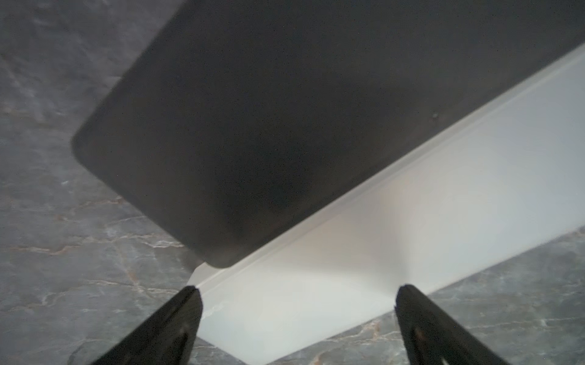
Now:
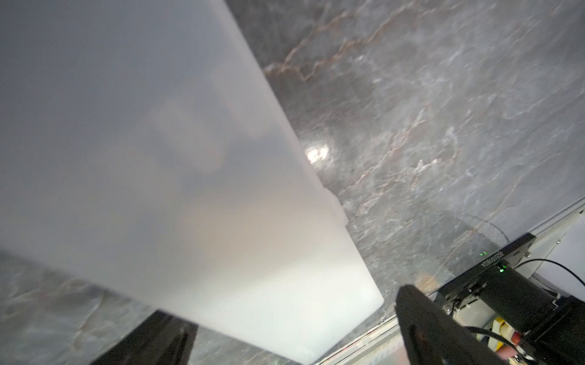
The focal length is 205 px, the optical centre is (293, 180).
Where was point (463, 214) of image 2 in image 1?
out of view
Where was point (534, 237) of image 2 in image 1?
out of view
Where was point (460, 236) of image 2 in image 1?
out of view
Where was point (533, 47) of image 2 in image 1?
out of view
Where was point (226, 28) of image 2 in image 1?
out of view
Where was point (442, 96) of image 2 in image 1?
out of view
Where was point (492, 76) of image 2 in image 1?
out of view
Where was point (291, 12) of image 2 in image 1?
out of view
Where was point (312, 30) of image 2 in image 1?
out of view
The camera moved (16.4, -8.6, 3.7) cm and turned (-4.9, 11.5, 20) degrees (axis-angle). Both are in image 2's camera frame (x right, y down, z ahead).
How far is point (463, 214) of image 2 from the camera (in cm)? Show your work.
In image 1: out of view, so can't triangulate
Estimated depth ≈ 19.0 cm
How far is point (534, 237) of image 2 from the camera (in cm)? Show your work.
In image 1: out of view, so can't triangulate
Estimated depth ≈ 29.9 cm
